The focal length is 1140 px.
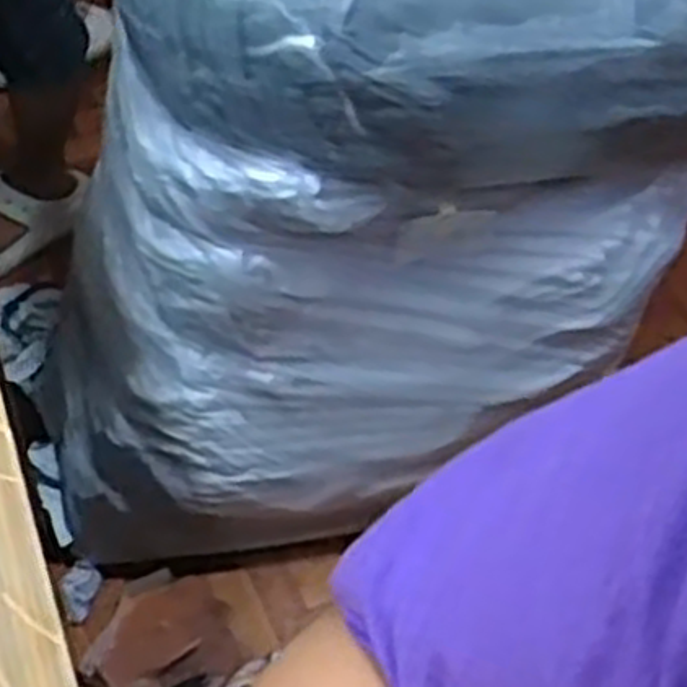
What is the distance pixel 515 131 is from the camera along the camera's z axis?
812 millimetres

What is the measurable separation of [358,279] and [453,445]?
0.29m

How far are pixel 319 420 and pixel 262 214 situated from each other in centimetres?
31.5

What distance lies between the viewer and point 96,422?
1.22 m

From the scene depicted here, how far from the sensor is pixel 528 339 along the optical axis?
104.9 cm

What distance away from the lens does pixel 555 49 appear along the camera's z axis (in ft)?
2.46

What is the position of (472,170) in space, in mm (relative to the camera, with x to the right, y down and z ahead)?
(93, -126, 839)

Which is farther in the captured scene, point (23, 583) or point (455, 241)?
point (455, 241)

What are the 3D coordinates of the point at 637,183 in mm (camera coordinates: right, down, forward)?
(233, -130, 944)

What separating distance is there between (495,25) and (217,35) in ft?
0.59

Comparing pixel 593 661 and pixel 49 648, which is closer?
pixel 593 661

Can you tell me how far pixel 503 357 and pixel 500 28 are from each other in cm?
39.6

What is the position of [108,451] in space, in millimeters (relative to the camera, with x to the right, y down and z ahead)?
(-251, 116, 1206)

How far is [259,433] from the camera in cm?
111.5

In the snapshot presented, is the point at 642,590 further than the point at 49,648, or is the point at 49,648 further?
the point at 49,648

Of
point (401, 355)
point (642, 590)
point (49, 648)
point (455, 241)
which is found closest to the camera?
point (642, 590)

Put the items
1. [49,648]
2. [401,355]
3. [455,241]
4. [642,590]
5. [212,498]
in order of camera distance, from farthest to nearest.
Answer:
[212,498], [401,355], [455,241], [49,648], [642,590]

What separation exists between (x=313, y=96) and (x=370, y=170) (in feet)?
0.28

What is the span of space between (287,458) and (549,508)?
0.85 metres

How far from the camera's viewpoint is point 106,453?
120.6cm

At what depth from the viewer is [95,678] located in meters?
1.26

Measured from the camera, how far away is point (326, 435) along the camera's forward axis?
3.714 ft

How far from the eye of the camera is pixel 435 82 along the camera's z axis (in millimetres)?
753
